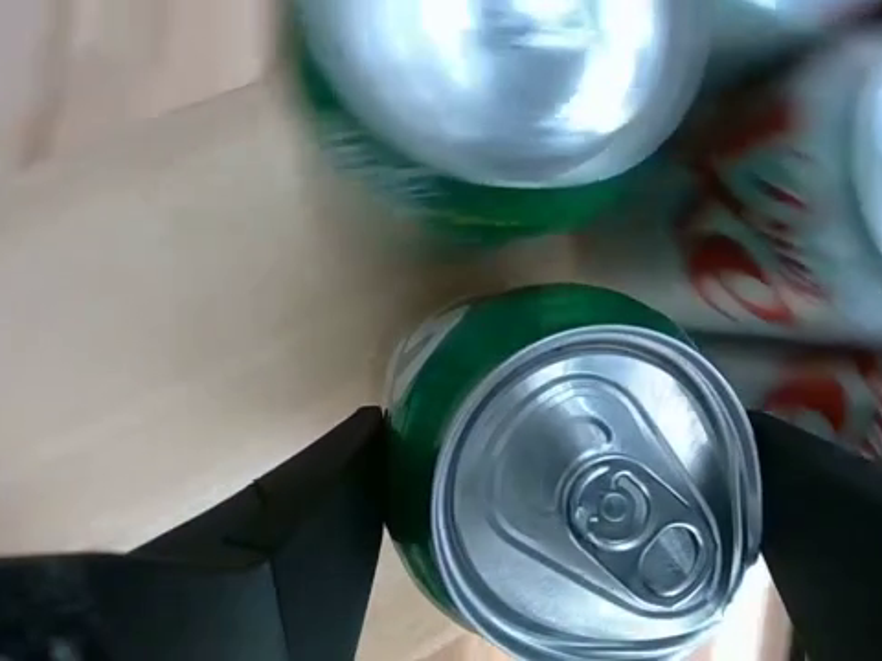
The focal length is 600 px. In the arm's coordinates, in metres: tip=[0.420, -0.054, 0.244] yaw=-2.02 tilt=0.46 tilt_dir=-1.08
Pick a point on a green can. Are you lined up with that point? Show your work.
Green can: pixel (587, 487)
Spot straight below the gripper: (580, 431)
Error right in the picture ≈ -0.008 m
Error up in the picture ≈ -0.004 m
Picture right, in the arm's axes = (cos(yaw), sin(yaw)) = (cos(-2.02), sin(-2.02)) = (-0.434, -0.901)
Picture up, in the arm's axes = (-sin(yaw), cos(yaw)) = (0.901, -0.434)
Move = error right × picture right + error up × picture up = -0.008 × (-0.434, -0.901) + (-0.004) × (0.901, -0.434) = (0.000, 0.009) m
New position = tip + move = (0.420, -0.054) + (0.000, 0.009) = (0.420, -0.045) m
Length of the move = √(0.000² + 0.009²) = 0.009 m
Lined up (within 0.02 m)? 0.009 < 0.02, so yes
